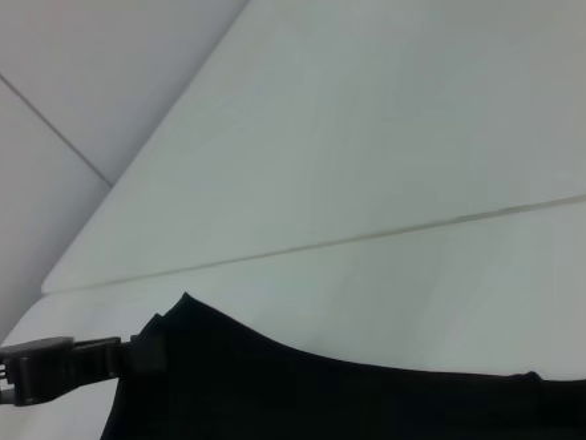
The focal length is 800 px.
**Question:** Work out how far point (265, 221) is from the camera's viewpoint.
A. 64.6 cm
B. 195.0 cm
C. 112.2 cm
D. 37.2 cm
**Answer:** A. 64.6 cm

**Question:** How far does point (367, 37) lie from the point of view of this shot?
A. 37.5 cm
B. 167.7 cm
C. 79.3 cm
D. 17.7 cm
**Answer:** C. 79.3 cm

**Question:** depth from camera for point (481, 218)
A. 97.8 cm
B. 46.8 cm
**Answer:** B. 46.8 cm

